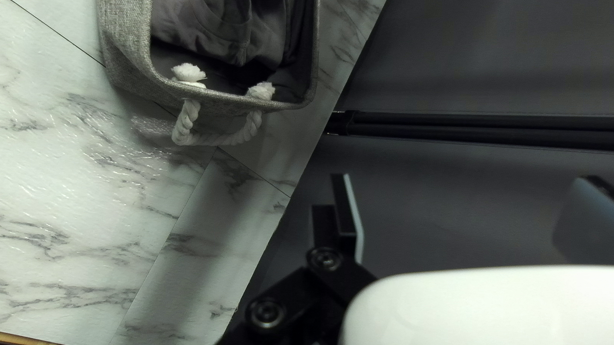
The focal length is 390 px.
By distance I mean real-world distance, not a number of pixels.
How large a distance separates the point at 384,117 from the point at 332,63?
0.400 ft

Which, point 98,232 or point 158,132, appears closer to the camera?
point 98,232

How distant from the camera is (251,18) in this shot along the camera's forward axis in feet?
1.440

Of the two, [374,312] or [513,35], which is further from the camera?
[513,35]

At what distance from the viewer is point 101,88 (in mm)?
403

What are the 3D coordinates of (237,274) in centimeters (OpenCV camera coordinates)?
(-10.0, 14.6, 55.6)

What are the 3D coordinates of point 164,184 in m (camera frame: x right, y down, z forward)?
(-0.171, 0.015, 0.464)

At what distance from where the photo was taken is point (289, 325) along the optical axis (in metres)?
0.093

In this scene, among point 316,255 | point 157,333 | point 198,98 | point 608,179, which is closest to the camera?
point 316,255

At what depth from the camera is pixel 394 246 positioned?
514 mm

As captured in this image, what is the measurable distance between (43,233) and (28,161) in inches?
2.85

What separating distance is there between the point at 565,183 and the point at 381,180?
21.8cm

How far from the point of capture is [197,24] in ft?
1.429

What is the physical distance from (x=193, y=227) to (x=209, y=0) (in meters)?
0.272

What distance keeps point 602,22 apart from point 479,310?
0.562 metres

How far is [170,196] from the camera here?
47.0 centimetres

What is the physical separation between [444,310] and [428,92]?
1.841 feet

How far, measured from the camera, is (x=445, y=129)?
536mm

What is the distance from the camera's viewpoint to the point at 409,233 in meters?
0.510

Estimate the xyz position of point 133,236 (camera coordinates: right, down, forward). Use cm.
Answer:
(-20.1, 7.3, 44.5)

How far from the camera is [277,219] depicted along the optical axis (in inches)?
23.52

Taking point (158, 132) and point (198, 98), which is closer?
point (198, 98)

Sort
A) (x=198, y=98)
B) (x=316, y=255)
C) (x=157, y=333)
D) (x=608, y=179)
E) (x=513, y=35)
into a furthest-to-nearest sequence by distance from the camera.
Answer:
(x=513, y=35), (x=157, y=333), (x=608, y=179), (x=198, y=98), (x=316, y=255)
